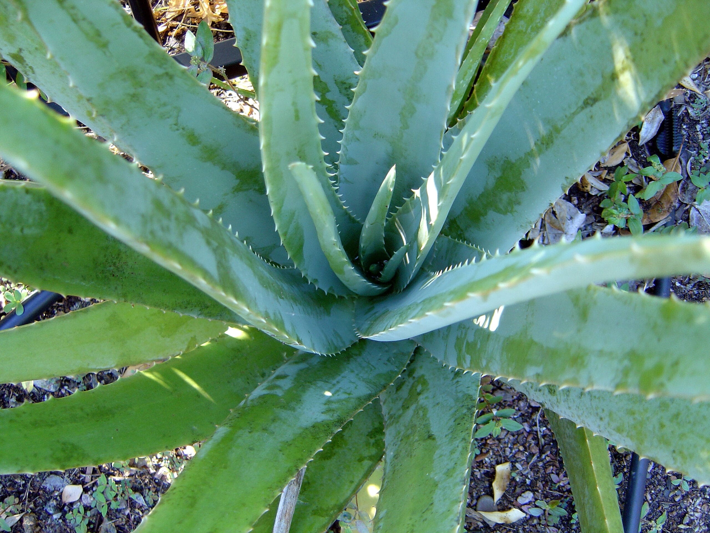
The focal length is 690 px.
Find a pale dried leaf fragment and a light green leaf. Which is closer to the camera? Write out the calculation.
Pale dried leaf fragment: at (503, 516), depth ≈ 61.5 cm
Light green leaf: at (329, 231), depth ≈ 41.0 cm
Compare the depths: 41.0 < 61.5
Closer to the camera: light green leaf
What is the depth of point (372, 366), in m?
0.481
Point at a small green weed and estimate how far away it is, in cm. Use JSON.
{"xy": [622, 203], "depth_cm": 64.8}
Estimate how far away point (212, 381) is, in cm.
49.3
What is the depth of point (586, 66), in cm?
42.0
